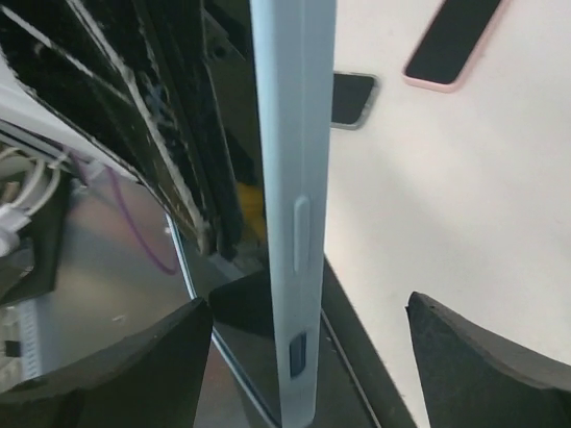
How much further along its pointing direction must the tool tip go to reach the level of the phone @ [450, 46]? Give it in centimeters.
40.6 cm.

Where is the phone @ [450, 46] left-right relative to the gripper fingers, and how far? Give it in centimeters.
16.1 cm to the right.

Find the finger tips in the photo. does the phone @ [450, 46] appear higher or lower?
Higher.

